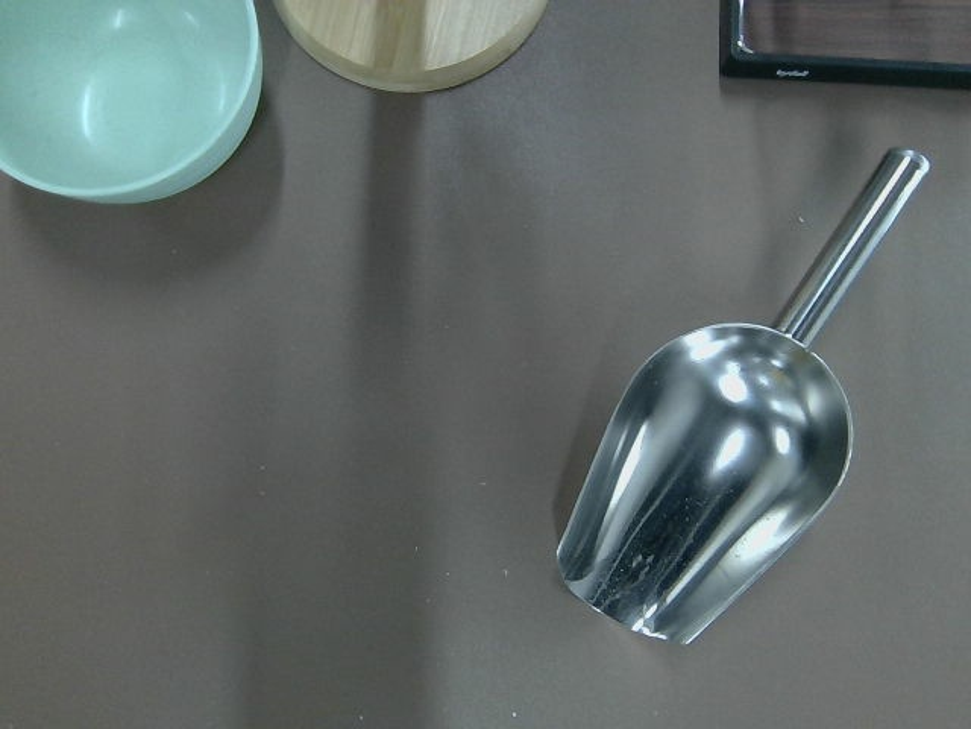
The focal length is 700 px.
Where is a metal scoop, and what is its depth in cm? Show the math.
Pixel: (722, 454)
Opposite edges: (702, 328), (844, 471)
Span in the image = sqrt((844 - 702)^2 + (471 - 328)^2) = 202 px
Physical span ≈ 8.3 cm
Distance = focal length * physical span / span in the image = 700 * 8.3 / 202 = 28.8 cm
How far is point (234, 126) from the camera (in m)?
0.309
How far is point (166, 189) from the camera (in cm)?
31.1
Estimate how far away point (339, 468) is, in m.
0.334
